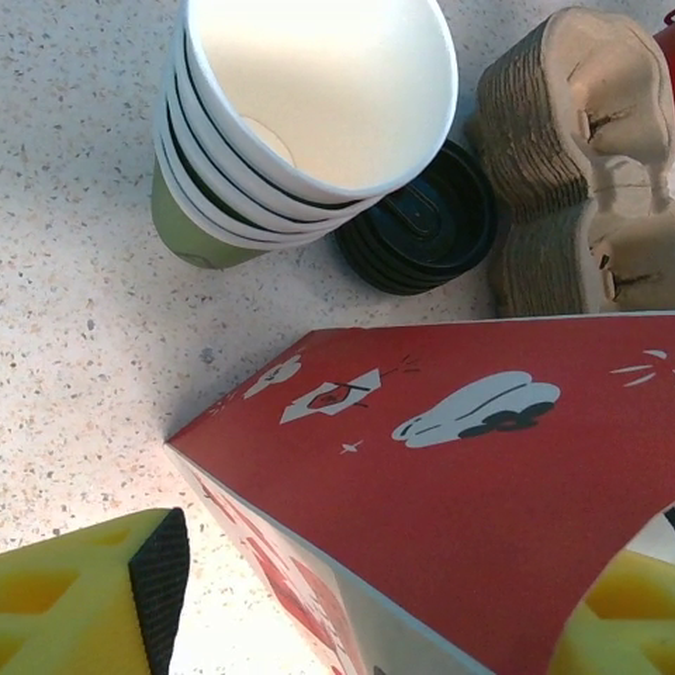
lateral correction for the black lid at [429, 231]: Right
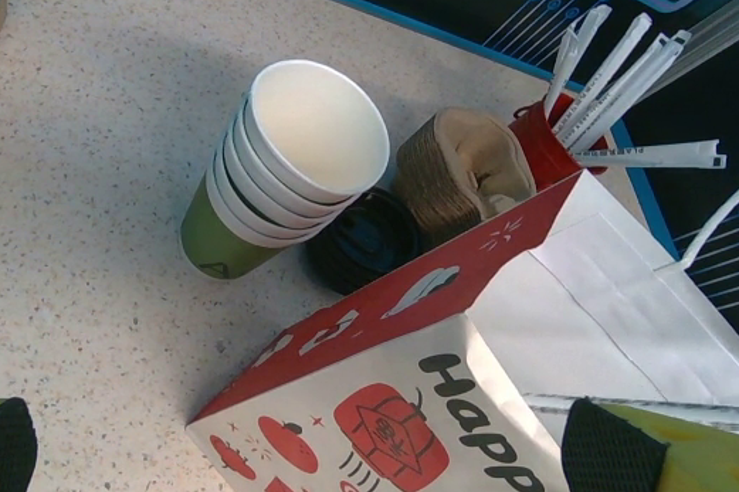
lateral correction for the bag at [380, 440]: Right
